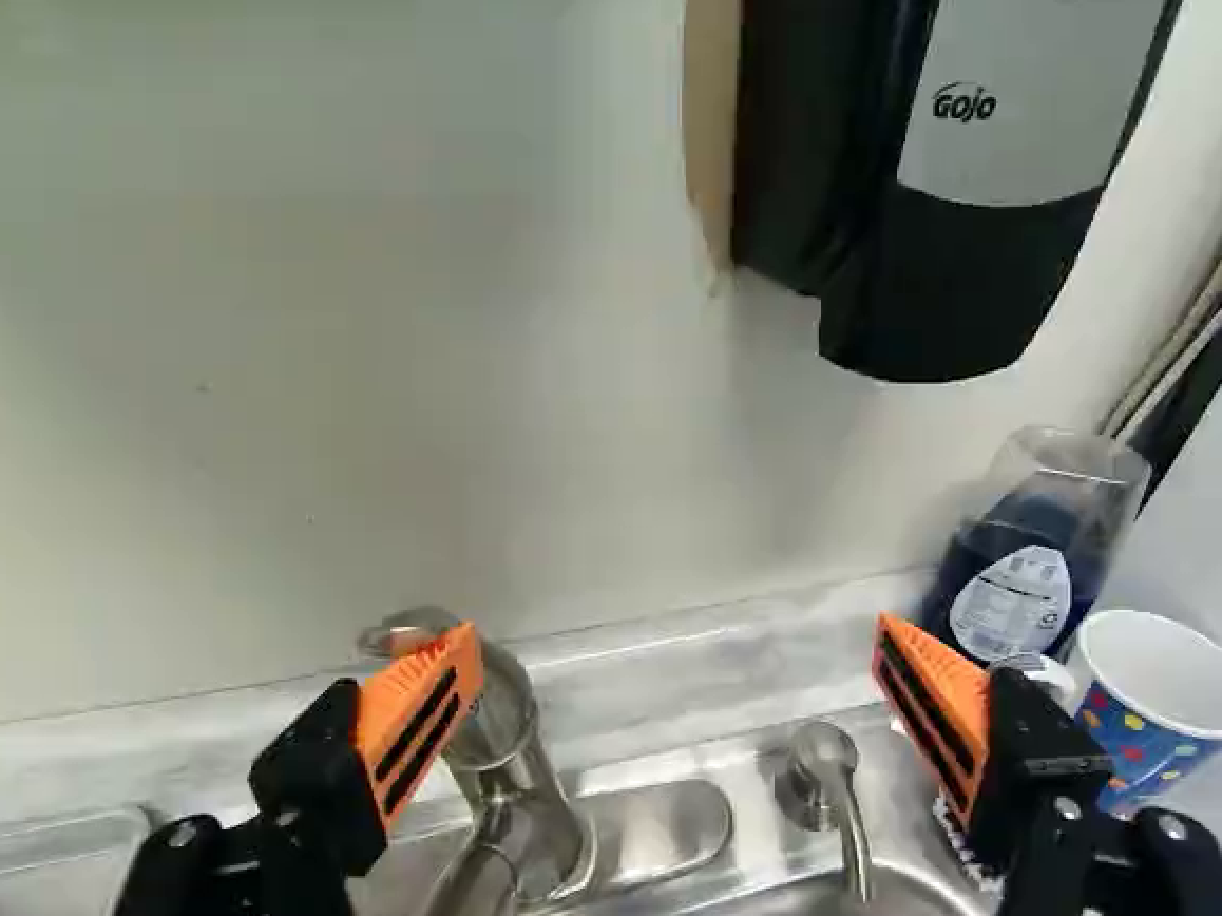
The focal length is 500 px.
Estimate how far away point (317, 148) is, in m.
0.183
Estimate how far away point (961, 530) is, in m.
0.353
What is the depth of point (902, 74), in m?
0.137
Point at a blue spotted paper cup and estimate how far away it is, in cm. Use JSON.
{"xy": [1159, 716], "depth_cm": 25.9}
